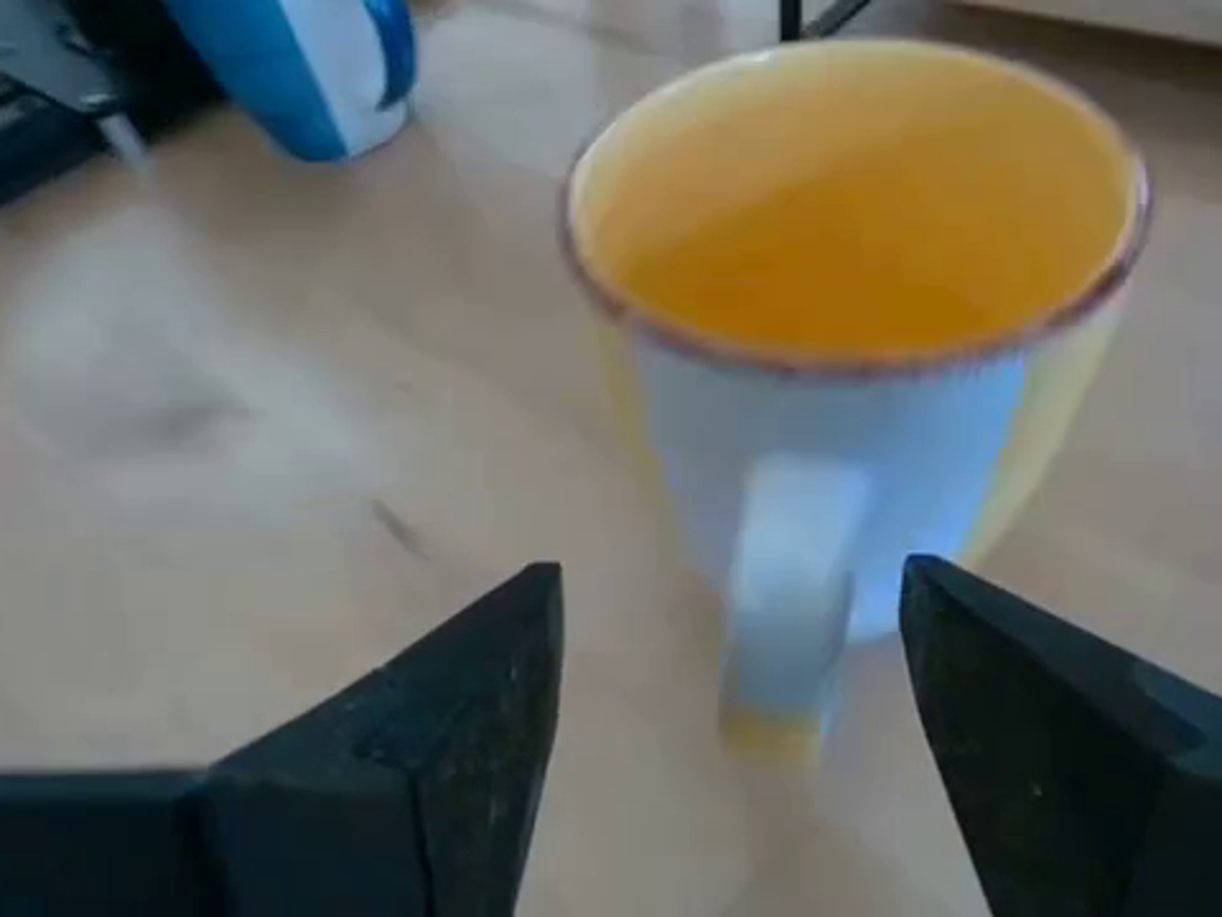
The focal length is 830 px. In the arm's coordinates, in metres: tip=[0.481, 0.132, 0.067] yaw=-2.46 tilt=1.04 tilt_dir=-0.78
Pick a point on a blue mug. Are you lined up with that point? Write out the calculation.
Blue mug: pixel (309, 59)
Where the gripper would land if it went straight down: (736, 600)
Error right in the image ≈ -0.143 m
Error up in the image ≈ 0.246 m
Image right, in the arm's axes = (cos(yaw), sin(yaw)) = (cos(-2.46), sin(-2.46)) = (-0.777, -0.630)
Image up, in the arm's axes = (-sin(yaw), cos(yaw)) = (0.630, -0.777)
Move = error right × image right + error up × image up = -0.143 × (-0.777, -0.630) + 0.246 × (0.630, -0.777) = (0.266, -0.101) m
New position = tip + move = (0.481, 0.132) + (0.266, -0.101) = (0.747, 0.031) m
Distance to move = √(0.266² + (-0.101)²) = 0.285 m
Lined up (within 0.02 m)? 0.285 ≥ 0.02, so no
